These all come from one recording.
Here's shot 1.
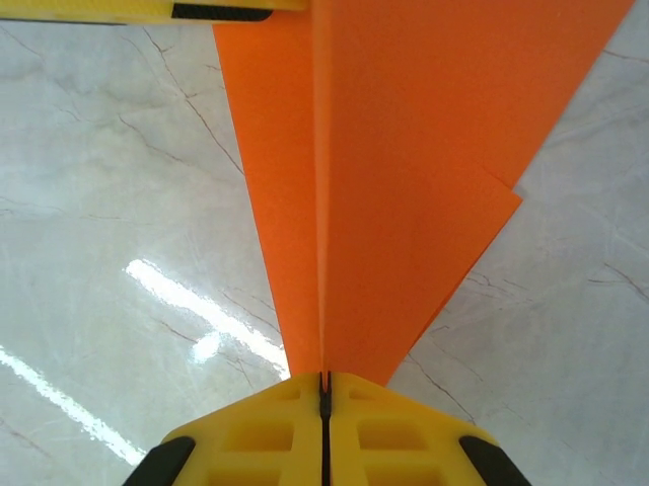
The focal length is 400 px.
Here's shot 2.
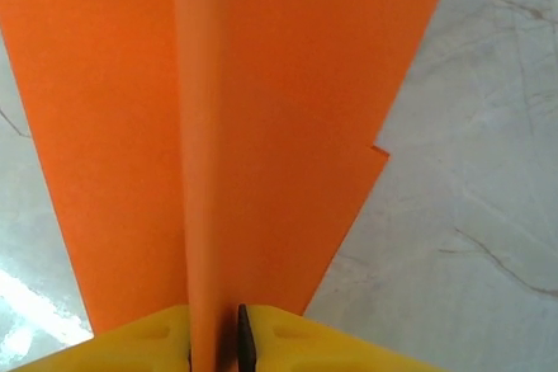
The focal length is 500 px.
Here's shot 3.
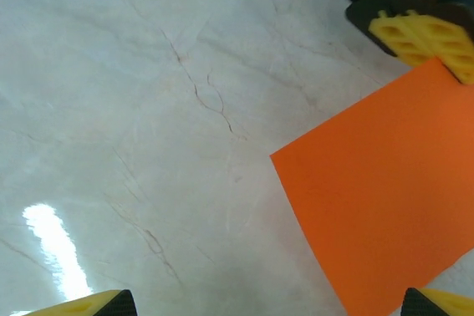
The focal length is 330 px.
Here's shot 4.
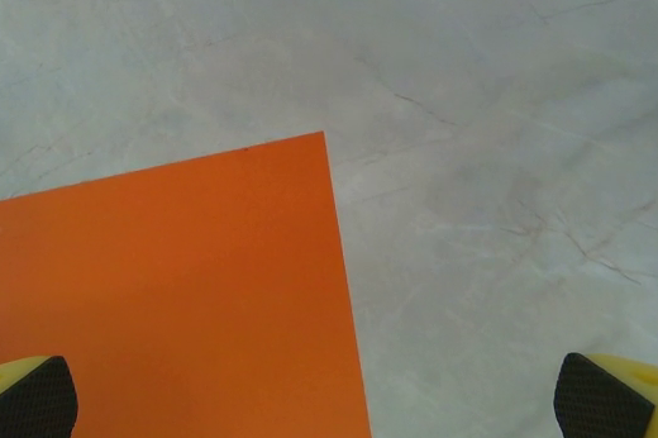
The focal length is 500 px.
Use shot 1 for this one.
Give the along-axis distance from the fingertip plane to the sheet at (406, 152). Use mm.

33 mm

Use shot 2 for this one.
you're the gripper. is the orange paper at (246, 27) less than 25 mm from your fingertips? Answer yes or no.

no

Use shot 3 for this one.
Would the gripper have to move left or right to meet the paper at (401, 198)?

right

